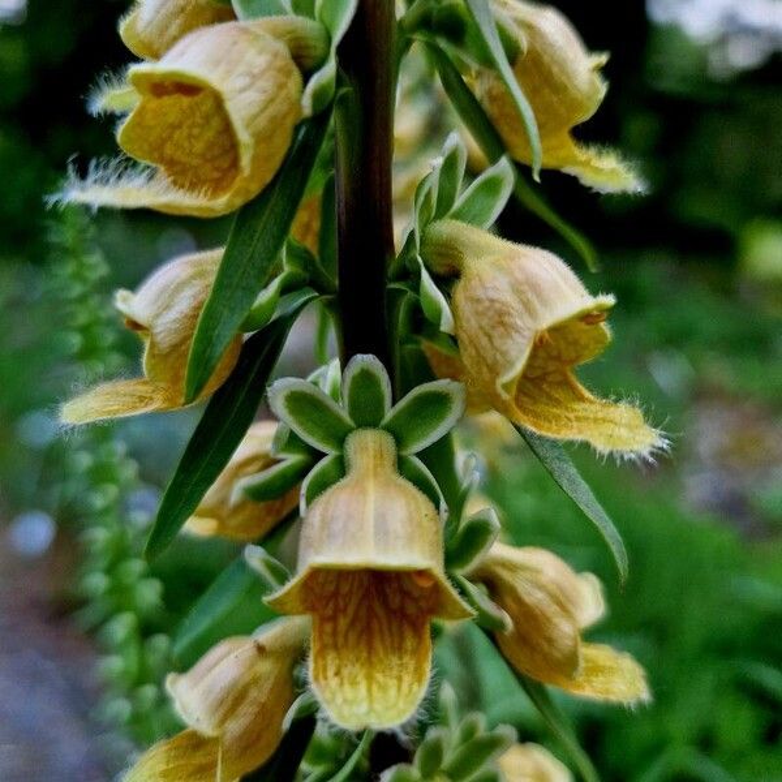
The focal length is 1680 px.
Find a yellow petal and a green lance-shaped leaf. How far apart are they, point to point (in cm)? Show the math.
Yellow petal: pixel (370, 644), depth ≈ 16.1 cm
Green lance-shaped leaf: pixel (250, 256), depth ≈ 15.3 cm
Offset in the image plane ≈ 3.8 cm
Depth offset = 16.1 − 15.3 = 0.8 cm
Distance = √(offset in the image plane² + depth offset²) = √(3.8² + 0.8²) = 3.9 cm
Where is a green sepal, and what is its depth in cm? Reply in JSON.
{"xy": [310, 413], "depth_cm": 17.2}
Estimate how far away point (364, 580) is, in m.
0.164
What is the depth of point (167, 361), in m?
0.164
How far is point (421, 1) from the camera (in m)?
0.169
